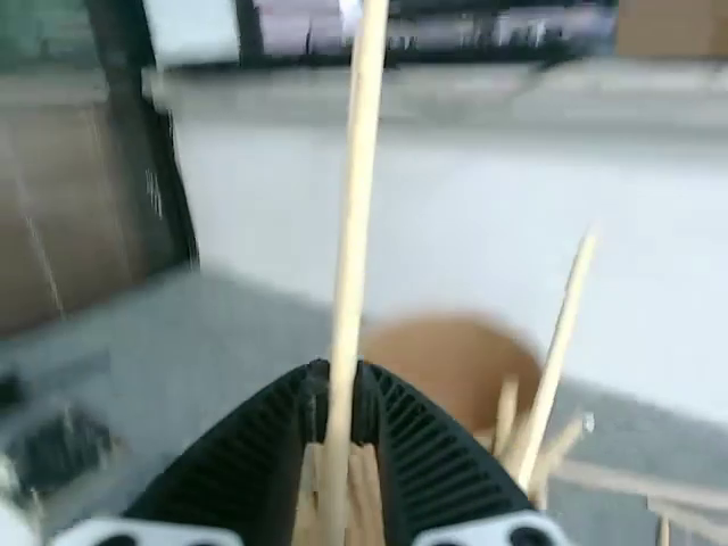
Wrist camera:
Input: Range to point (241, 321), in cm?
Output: Its depth is about 57.1 cm.
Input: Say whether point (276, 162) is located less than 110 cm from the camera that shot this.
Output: Yes
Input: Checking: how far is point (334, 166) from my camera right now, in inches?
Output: About 20.5 in.
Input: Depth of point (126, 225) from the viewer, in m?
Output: The camera is 0.626 m from point (126, 225).
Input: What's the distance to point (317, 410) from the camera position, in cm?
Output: It's about 11.2 cm away.
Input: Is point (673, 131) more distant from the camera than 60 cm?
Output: No
